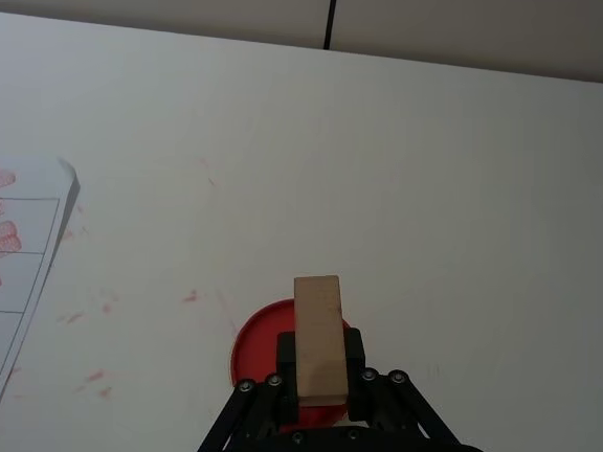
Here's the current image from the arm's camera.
- How far apart are the spot at (265, 346) and the spot at (550, 110) in real space, point to point, in cm?
= 29.9
- Point to the table, then give the depth in cm.
= (466, 185), 28.7 cm
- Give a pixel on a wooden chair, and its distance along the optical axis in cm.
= wooden chair not visible
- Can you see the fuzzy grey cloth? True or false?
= false
